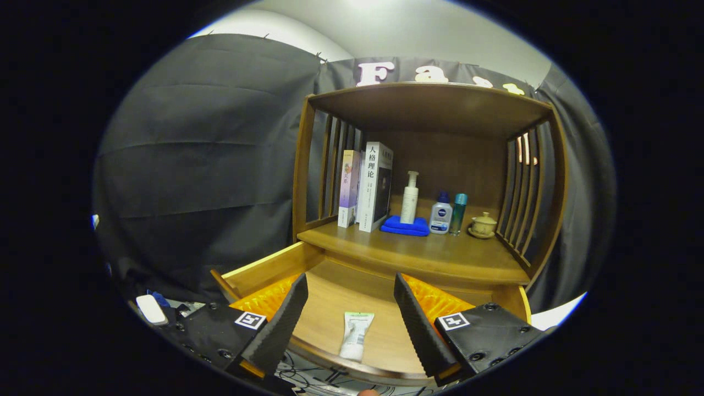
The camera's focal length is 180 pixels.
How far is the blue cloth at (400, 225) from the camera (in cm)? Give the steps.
True span ≈ 12.3 cm
Opposite edges: (383, 224), (428, 227)
Span in the image = sqrt((428 - 383)^2 + (227 - 224)^2) = 45 px
Distance from the camera = focal length * true span / span in the image = 180 * 12.3 / 45 = 49.2 cm
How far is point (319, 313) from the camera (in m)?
0.27
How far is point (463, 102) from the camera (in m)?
0.28
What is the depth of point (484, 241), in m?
0.41
